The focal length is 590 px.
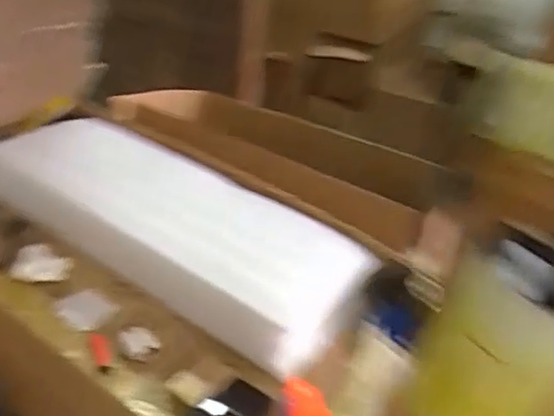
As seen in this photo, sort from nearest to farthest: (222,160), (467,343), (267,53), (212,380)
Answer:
(467,343)
(212,380)
(222,160)
(267,53)

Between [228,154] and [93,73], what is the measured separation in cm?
43.7

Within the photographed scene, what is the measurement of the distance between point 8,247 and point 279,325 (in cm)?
60.1

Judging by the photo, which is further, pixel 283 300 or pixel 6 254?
pixel 6 254

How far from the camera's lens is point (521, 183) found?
0.396 meters

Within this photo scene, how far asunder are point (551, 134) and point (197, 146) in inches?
38.24

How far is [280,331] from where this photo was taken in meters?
0.858

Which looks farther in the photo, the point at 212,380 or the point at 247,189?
the point at 247,189

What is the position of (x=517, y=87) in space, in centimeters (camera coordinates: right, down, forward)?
(14.3, -7.2, 35.5)

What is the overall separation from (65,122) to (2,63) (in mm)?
184

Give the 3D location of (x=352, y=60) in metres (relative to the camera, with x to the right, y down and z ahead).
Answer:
(0.342, -0.669, 2.678)

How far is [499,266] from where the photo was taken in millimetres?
339

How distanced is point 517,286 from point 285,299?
58.2cm

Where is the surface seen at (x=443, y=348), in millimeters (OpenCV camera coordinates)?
(105, 89, 379)

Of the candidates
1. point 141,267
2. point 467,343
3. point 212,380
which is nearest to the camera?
point 467,343

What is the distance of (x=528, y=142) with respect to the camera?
37.5cm

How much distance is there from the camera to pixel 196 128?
125.8cm

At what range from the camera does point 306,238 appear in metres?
1.049

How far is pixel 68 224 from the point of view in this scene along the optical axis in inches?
42.93

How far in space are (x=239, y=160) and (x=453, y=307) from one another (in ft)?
3.048

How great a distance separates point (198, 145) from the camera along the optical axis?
127.0cm

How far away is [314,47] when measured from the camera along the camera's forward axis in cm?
267.5

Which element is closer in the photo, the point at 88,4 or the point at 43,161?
the point at 43,161
